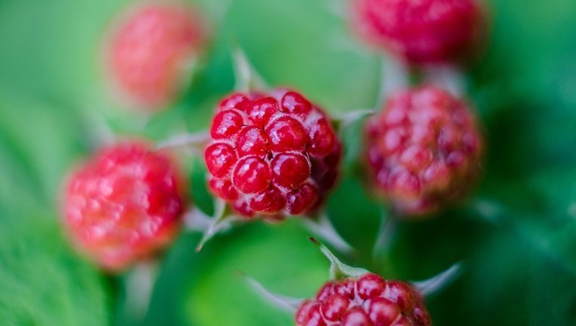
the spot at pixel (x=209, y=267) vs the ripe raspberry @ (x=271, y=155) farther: the spot at pixel (x=209, y=267)
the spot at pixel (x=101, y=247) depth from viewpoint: 0.105 m
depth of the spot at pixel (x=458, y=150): 0.099 m
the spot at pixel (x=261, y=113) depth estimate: 0.088 m
